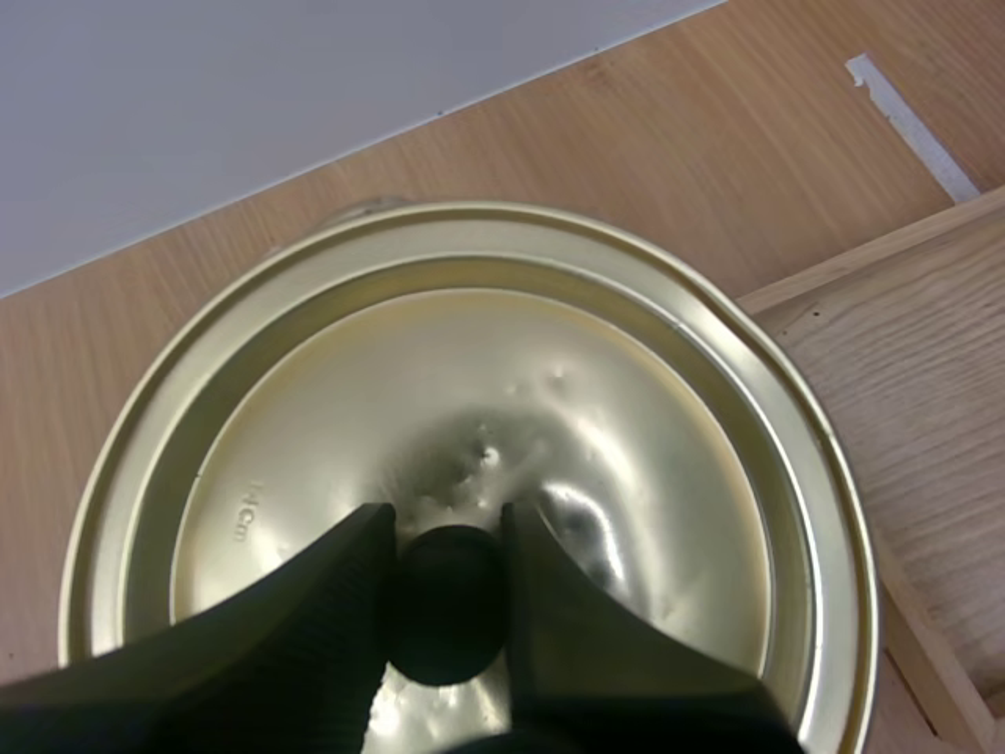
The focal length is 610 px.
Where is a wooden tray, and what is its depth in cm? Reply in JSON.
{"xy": [891, 325], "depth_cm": 23.6}
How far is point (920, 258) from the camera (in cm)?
24.2
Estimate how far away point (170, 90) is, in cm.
24.3
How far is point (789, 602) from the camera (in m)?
0.128
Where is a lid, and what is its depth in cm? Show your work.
Position in the image: (459, 360)
Edge pixels: (123, 413), (856, 500)
Size in pixels = sqrt((856 - 123)^2 + (500 - 413)^2) = 738 px
Physical size: about 15.9 cm
Distance from the camera = focal length * physical size / size in pixels = 610 * 15.9 / 738 = 13.1 cm
